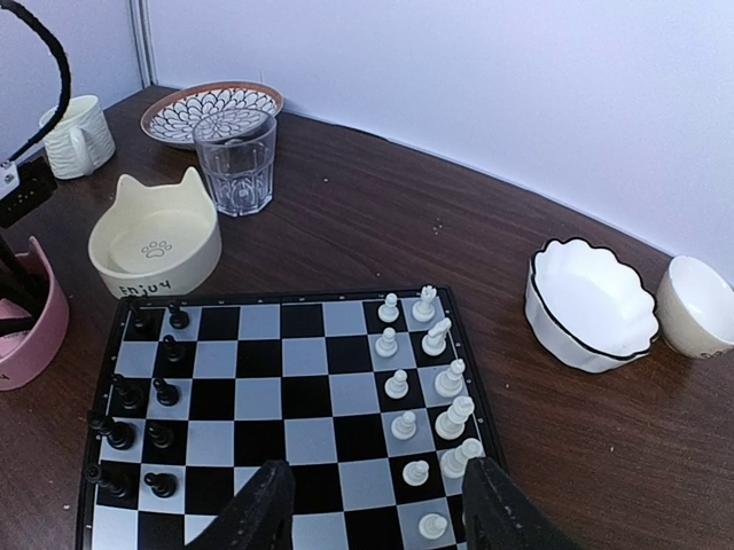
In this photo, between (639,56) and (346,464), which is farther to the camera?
(639,56)

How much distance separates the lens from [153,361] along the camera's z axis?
24.8 cm

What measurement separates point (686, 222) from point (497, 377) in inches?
15.56

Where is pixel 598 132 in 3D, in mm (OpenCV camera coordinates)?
(284, -176, 414)

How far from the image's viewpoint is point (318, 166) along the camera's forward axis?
465 mm

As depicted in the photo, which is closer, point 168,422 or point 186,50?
point 168,422

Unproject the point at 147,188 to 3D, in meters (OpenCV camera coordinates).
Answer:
(-0.228, -0.085, 0.343)

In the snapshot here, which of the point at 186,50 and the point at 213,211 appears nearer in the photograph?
the point at 213,211

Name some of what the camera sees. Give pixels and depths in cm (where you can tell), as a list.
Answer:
- patterned plate (211, 109)
- white scalloped bowl (591, 304): 34.7 cm
- glass (235, 160)
- mug (78, 135): 35.8 cm
- cream cat bowl (155, 246): 33.1 cm

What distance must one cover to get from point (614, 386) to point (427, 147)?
0.40 meters

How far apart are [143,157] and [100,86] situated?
328 mm

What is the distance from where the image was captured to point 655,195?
1.388 ft

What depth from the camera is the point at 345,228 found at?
1.282 feet

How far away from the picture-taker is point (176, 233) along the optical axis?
34.6 centimetres

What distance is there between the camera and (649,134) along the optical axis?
0.38 meters

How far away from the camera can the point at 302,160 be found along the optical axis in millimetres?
470

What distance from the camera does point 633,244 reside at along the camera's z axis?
1.437 feet

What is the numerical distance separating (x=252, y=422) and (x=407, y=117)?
447mm
